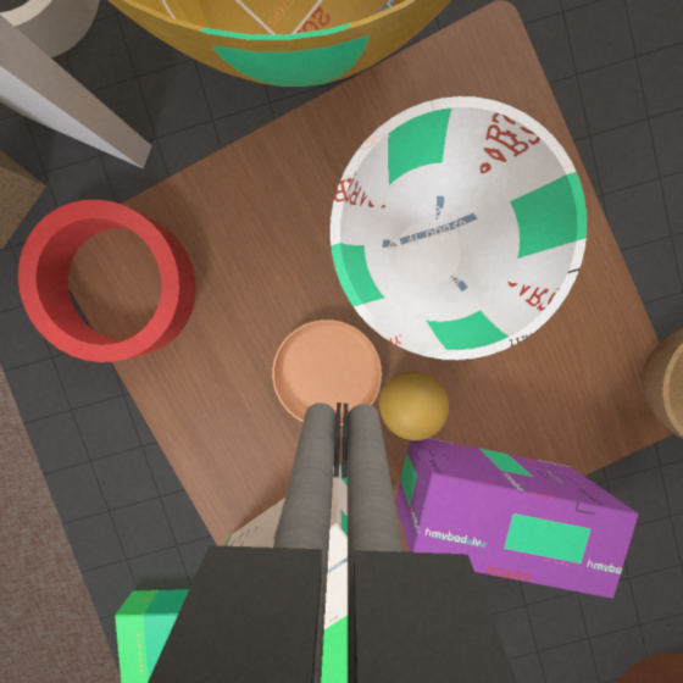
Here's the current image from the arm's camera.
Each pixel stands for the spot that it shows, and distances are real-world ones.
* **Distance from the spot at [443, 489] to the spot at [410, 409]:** 4.5 cm
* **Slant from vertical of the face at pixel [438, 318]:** 35°
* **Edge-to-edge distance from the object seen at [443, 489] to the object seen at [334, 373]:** 3.7 cm
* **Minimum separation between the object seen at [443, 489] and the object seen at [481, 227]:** 6.2 cm
